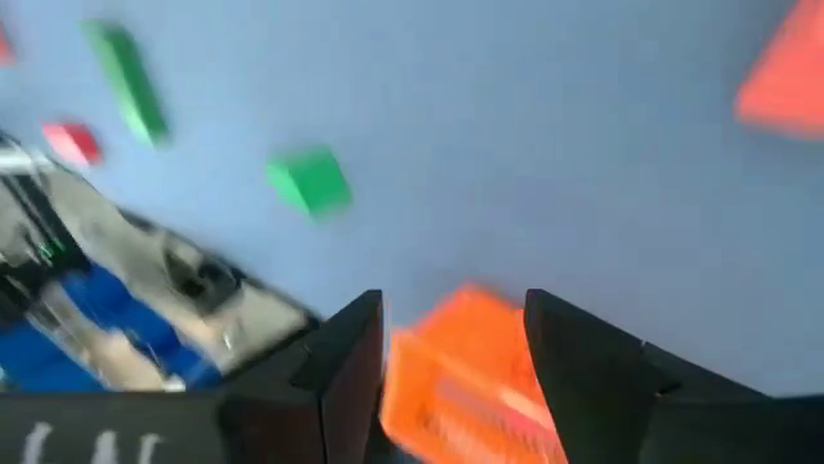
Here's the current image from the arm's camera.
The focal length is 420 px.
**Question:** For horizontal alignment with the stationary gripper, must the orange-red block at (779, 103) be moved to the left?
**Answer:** Yes.

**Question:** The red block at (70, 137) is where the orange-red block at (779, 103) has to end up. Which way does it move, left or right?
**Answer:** Left.

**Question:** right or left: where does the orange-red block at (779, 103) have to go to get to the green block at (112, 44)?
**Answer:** Left.

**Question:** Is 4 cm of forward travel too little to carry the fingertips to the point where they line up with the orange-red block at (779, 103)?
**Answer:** No.

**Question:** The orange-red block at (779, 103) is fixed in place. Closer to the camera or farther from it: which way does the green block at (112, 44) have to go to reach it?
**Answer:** Closer.

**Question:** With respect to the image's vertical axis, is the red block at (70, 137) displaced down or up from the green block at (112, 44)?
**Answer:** Down.

